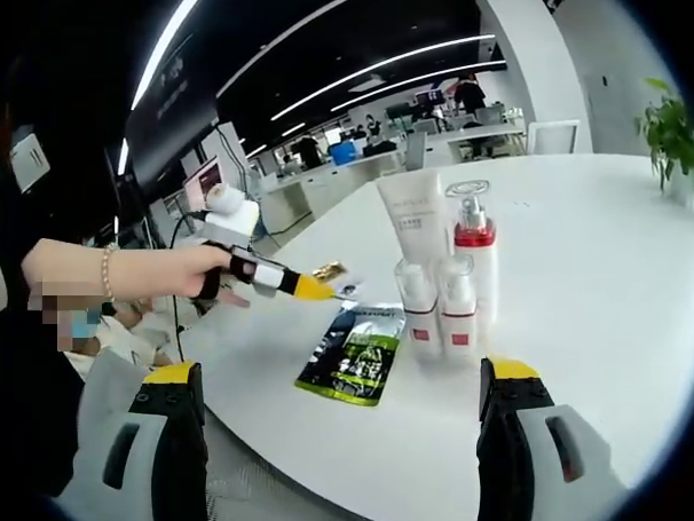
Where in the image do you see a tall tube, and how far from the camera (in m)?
(415, 228), 0.215 m

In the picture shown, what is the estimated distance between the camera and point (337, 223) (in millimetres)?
788

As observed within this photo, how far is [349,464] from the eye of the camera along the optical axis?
0.163 metres

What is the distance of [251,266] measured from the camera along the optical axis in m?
0.266

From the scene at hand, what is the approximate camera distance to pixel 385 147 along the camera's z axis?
2485mm

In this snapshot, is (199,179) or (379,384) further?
(199,179)

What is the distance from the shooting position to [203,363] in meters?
0.368

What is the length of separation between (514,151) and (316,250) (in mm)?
3258

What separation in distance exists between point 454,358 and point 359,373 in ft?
0.357

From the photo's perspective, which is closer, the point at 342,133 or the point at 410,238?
the point at 410,238

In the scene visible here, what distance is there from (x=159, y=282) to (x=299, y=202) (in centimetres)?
385.5

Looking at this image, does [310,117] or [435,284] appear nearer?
[435,284]

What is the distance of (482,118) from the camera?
9.310 feet

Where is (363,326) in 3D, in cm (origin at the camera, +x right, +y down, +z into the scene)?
(2.3, 9.1, 32.2)

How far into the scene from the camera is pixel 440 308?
0.190m

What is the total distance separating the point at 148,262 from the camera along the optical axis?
8.21 inches

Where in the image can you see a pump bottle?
(473, 257)

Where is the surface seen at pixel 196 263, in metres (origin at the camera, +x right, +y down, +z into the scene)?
(-0.177, 0.005, 0.246)

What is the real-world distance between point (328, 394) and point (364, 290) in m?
0.199
